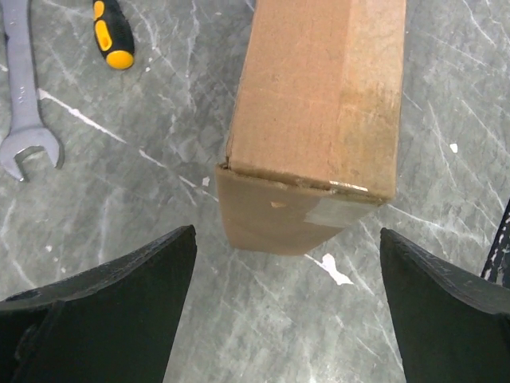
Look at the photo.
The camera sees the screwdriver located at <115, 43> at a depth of 28.7 centimetres.
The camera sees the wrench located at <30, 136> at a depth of 27.4 centimetres.
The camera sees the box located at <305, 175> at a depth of 11.5 centimetres.
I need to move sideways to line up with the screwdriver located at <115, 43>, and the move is 15.3 centimetres to the left.
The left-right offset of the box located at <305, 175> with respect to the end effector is 0.8 centimetres to the right.
